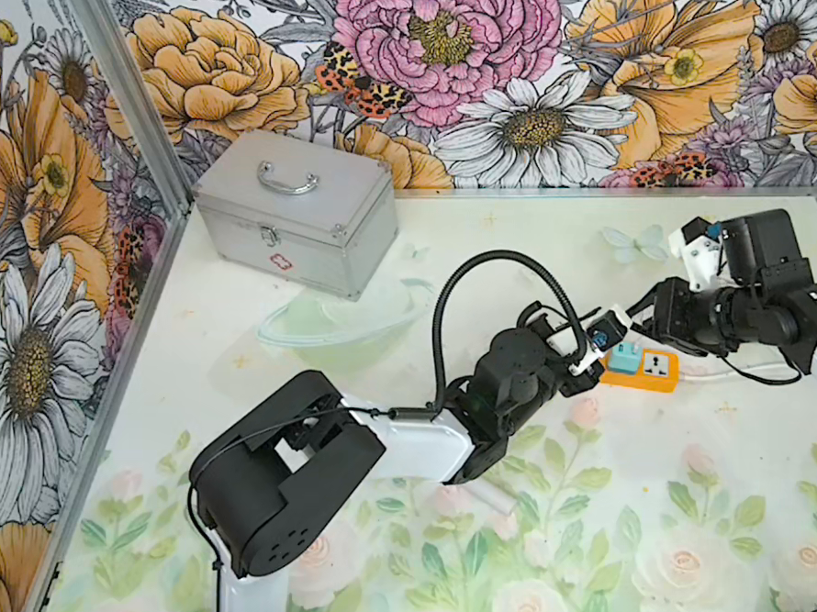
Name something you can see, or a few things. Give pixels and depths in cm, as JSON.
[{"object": "silver metal case", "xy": [324, 220], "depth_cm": 99.3}]
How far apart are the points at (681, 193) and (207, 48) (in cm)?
83.5
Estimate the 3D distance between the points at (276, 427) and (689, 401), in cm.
64.9
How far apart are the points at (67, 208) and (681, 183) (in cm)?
98.8
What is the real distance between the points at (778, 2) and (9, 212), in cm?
104.6
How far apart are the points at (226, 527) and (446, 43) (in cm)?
76.1
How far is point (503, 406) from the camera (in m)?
0.717
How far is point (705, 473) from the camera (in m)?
0.914
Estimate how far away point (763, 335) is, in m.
0.622
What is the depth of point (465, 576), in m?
0.831
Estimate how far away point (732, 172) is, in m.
1.263
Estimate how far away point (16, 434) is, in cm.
83.9
